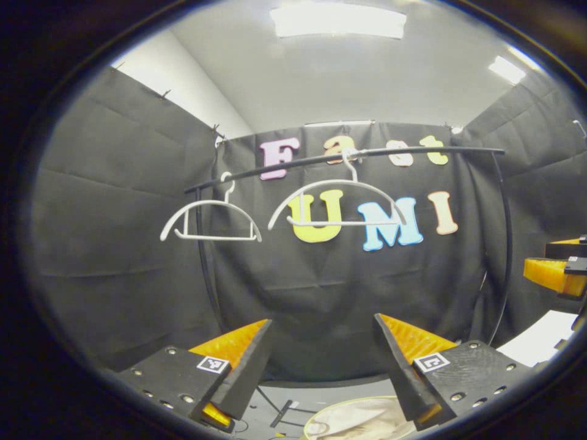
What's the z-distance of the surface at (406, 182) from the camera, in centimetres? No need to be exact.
99 cm
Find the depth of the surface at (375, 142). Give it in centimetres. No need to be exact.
115 cm
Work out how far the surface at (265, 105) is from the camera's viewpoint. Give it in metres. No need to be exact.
2.43 m
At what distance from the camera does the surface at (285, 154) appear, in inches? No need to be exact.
50 in
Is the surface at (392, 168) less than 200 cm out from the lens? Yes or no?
Yes
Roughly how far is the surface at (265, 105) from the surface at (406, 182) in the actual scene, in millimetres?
2482 mm
